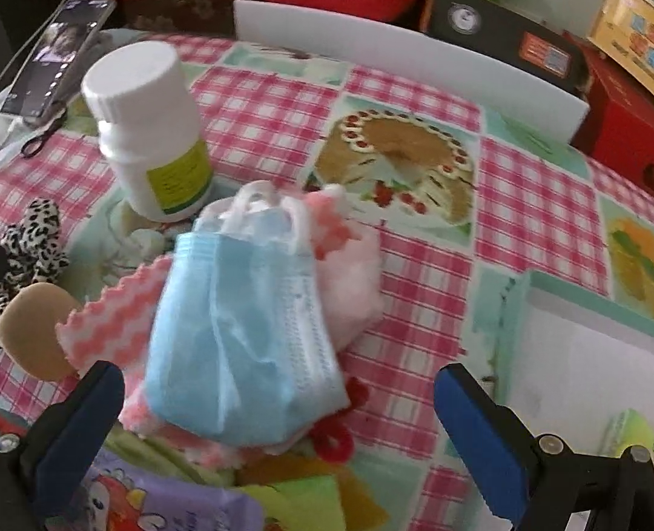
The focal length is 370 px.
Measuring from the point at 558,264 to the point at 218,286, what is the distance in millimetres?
227

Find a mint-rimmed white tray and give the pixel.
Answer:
(620, 367)

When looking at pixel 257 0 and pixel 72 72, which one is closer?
pixel 72 72

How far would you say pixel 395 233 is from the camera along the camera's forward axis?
0.744 ft

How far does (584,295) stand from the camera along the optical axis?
186 mm

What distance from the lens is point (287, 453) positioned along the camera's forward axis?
15.6 centimetres

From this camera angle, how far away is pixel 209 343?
0.411 ft

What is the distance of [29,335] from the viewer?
138mm

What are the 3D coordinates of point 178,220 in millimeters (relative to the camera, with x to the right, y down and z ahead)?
(-91, -27, 215)

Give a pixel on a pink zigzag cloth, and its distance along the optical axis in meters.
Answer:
(114, 315), 0.150 meters

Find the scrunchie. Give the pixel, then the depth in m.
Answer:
[26, 246], 0.155 m

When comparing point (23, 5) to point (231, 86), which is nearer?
point (231, 86)

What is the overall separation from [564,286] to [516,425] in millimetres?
146

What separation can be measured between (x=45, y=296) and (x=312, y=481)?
153 millimetres

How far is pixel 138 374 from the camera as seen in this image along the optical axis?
0.153 m

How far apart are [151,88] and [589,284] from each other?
297mm

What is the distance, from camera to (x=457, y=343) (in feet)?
0.636

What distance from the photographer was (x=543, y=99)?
12.37 inches

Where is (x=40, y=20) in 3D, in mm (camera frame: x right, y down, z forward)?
(-440, -396, 362)

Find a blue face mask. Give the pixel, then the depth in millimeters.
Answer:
(238, 330), 125 millimeters

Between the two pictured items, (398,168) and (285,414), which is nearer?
(285,414)
